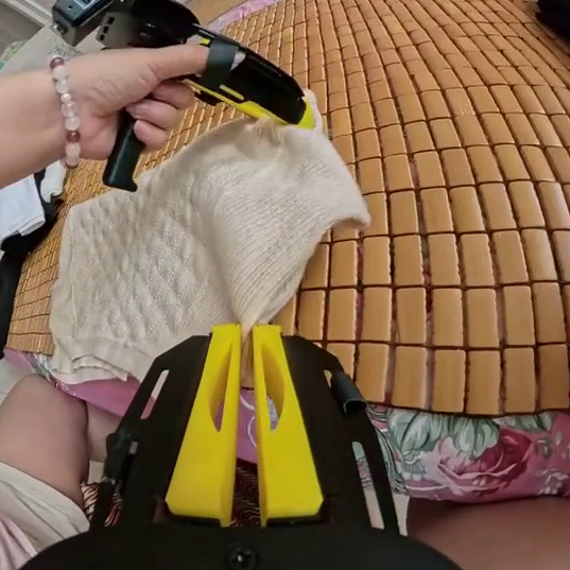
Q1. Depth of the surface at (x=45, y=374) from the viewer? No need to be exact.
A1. About 475 mm

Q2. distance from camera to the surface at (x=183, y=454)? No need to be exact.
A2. About 61 mm

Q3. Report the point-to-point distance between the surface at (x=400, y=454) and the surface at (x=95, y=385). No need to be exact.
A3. About 406 mm

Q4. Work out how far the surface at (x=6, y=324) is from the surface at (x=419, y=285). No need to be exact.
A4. About 1097 mm

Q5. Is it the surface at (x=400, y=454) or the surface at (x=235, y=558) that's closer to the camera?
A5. The surface at (x=235, y=558)

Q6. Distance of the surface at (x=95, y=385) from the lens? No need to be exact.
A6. About 362 mm

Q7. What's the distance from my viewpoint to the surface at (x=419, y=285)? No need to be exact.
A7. About 215 mm

